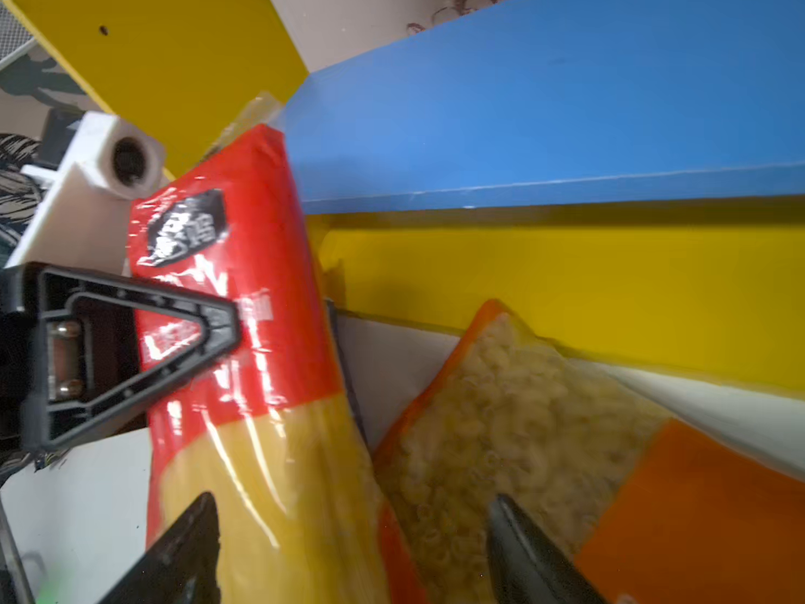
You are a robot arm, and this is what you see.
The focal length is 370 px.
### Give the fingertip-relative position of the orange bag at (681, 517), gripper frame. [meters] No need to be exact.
right by 0.14m; down by 0.06m; forward by 0.04m

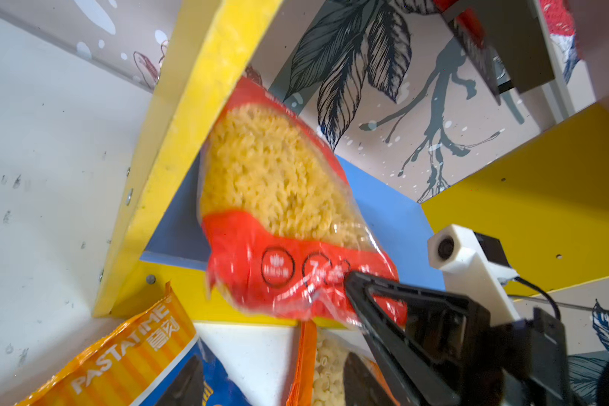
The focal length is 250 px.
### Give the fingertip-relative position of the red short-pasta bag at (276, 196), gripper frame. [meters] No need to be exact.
right by 0.00m; up by 0.03m; forward by 0.09m

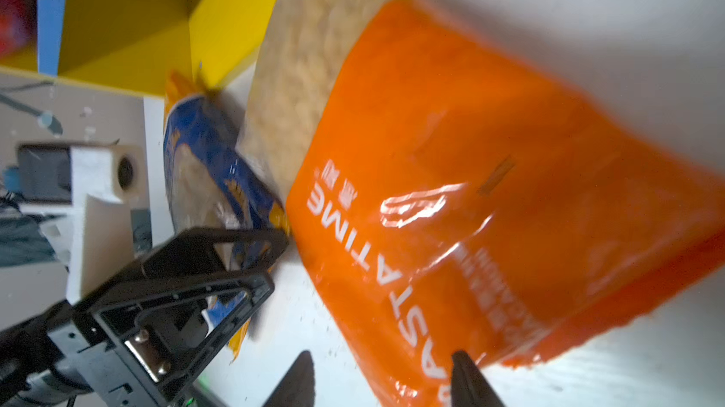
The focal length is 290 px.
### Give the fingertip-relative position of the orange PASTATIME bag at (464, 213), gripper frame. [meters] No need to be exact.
right by 0.03m; up by 0.03m; forward by 0.03m

